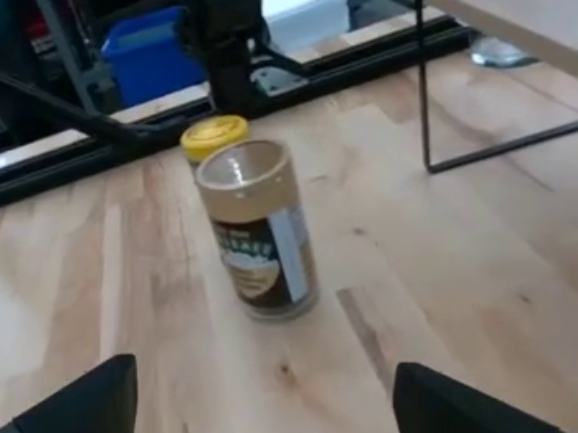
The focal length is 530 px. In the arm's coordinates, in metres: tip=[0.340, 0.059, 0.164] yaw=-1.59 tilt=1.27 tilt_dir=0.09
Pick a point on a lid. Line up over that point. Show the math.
Lid: at (219, 131)
Spot straight below the gripper: below the picture
Offset right in the picture ≈ -0.030 m
Offset up in the picture ≈ 0.280 m
Picture right, in the arm's axes = (cos(yaw), sin(yaw)) = (cos(-1.59), sin(-1.59)) = (-0.019, -1.000)
Picture up, in the arm's axes = (-sin(yaw), cos(yaw)) = (1.000, -0.019)
Move = offset right × picture right + offset up × picture up = -0.030 × (-0.019, -1.000) + 0.280 × (1.000, -0.019) = (0.281, 0.025) m
Target = tip + move = (0.340, 0.059) + (0.281, 0.025) = (0.621, 0.084) m
Distance to move = √(0.281² + 0.025²) = 0.282 m
Lined up before the move (within 0.02 m)? 0.282 ≥ 0.02, so no
